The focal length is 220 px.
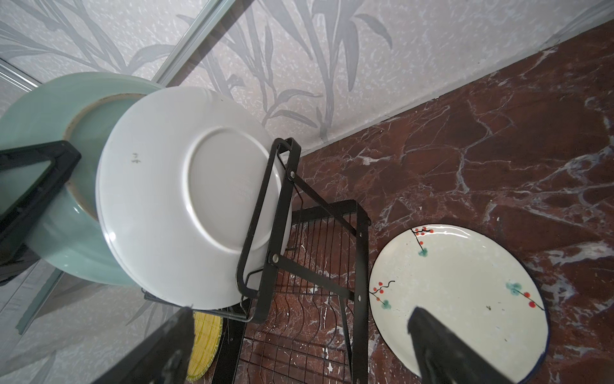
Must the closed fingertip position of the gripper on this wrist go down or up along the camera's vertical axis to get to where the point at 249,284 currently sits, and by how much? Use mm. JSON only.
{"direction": "down", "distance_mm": 28}

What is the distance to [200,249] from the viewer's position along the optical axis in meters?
0.17

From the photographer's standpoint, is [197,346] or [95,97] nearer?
[95,97]

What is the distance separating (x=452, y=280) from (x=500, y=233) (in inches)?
3.64

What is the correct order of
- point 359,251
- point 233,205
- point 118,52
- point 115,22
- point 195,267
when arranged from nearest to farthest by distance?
1. point 195,267
2. point 233,205
3. point 359,251
4. point 115,22
5. point 118,52

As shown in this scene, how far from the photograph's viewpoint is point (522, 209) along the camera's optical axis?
0.989ft

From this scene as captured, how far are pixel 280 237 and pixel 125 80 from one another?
209 mm

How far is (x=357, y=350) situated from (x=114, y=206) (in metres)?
0.32

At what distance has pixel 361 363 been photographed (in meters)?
0.30

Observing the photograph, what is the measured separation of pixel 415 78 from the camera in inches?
19.05

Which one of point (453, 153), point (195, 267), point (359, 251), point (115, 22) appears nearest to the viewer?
point (195, 267)

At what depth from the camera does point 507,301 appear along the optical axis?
0.26m

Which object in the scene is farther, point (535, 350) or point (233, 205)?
point (535, 350)

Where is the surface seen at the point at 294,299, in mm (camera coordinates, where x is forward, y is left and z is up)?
(469, 13, -216)

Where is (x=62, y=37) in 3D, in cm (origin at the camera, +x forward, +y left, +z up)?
(51.1, 56.3, 34.5)

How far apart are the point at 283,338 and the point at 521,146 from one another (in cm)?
52.4

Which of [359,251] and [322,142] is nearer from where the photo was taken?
[359,251]

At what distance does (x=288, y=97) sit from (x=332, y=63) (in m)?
0.14

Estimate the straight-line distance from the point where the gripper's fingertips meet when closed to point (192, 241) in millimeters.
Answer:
111

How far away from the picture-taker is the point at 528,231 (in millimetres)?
288

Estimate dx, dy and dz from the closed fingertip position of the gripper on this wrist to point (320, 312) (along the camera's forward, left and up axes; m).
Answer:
(0.323, -0.040, -0.165)

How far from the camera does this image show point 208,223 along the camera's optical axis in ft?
0.57

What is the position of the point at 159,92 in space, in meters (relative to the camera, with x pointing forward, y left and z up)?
(0.177, 0.116, 0.077)

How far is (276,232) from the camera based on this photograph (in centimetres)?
22.9

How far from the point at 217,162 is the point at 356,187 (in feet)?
1.21

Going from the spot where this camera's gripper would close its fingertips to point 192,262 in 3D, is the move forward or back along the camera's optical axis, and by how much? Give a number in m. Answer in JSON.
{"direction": "forward", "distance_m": 0.072}

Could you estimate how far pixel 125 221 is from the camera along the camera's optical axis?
144 mm
